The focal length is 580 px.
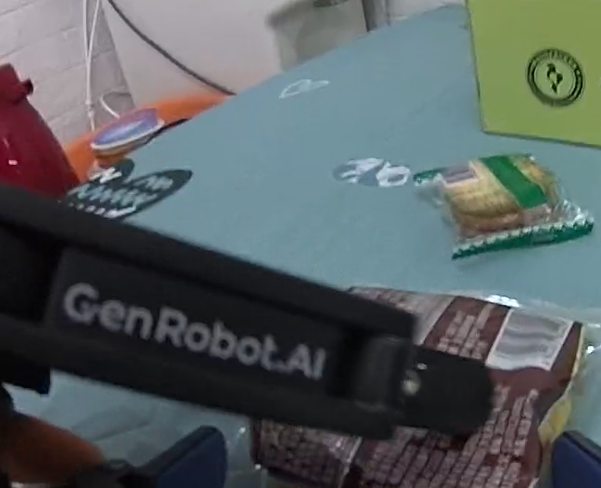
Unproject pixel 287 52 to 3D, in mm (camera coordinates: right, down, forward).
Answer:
(-23, -266, 784)

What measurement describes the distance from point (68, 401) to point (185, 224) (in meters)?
0.140

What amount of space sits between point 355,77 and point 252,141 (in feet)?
0.491

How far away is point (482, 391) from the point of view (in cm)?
11.2

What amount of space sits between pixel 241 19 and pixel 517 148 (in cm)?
55.5

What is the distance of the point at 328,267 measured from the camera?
0.866ft

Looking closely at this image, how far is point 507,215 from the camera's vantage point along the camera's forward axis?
0.236 metres

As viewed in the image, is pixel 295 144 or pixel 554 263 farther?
pixel 295 144

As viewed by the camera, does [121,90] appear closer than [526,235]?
No

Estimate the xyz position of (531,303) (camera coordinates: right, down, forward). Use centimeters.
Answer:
(8.6, 2.2, 20.5)

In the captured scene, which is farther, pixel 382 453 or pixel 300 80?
pixel 300 80

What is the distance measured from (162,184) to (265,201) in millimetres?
108

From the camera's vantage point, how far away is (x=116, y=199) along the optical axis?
41.7 cm

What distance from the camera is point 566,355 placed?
4.95 inches

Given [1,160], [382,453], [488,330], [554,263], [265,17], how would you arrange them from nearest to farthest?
[382,453]
[488,330]
[554,263]
[1,160]
[265,17]

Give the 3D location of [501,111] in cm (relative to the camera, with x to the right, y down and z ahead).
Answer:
(12.0, -8.3, 33.4)

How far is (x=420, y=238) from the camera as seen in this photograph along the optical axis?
266mm

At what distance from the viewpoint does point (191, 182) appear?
39.9 cm

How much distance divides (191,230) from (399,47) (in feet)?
1.244

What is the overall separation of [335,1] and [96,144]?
1.304 feet

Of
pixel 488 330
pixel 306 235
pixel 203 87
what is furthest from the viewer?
pixel 203 87

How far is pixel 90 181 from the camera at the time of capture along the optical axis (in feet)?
1.543

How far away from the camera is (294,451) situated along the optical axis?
12.6 cm
